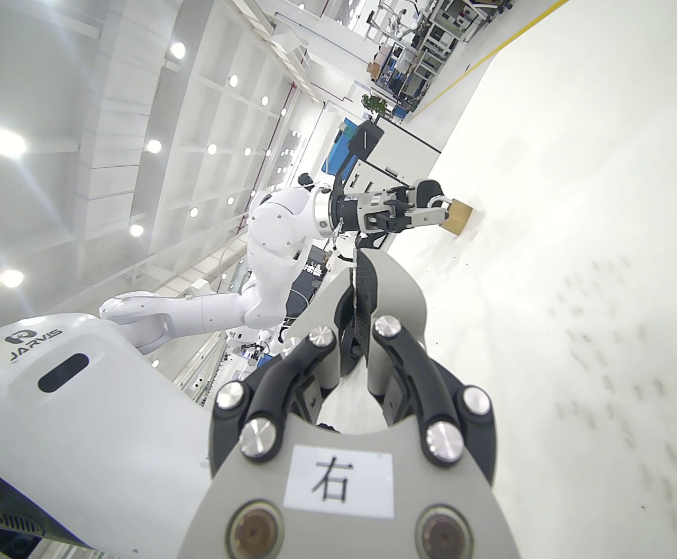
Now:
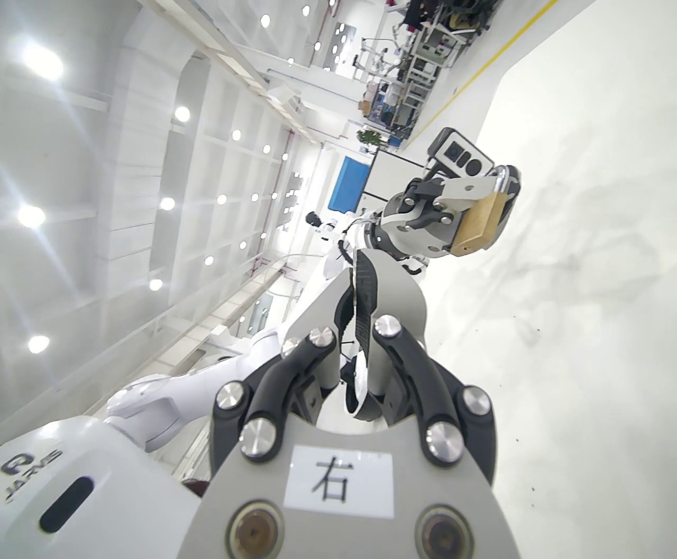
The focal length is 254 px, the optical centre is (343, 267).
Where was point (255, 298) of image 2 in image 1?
[239, 257]
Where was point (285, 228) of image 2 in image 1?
[276, 189]
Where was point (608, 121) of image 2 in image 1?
[554, 99]
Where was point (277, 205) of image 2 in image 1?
[271, 163]
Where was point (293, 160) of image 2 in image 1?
[292, 116]
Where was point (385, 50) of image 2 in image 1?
[403, 11]
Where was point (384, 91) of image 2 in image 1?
[396, 55]
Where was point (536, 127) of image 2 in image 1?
[507, 103]
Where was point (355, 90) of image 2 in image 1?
[366, 49]
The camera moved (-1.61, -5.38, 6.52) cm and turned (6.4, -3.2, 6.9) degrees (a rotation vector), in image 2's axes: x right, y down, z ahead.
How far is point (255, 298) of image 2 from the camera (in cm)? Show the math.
In image 1: (239, 257)
Lens distortion: small
Corrected for the turn = (239, 257) rotated by (-6.4, 3.2, -6.9) degrees = (256, 297)
Parallax in x = 256 - 255 = 1 px, too small to triangulate
Depth by eye ~ 714.9 cm
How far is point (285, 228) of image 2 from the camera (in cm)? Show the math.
In image 1: (276, 189)
Lens distortion: small
Corrected for the turn = (276, 189) rotated by (-6.4, 3.2, -6.9) degrees = (286, 227)
Parallax in x = 286 - 285 = 1 px, too small to triangulate
Depth by eye ~ 745.4 cm
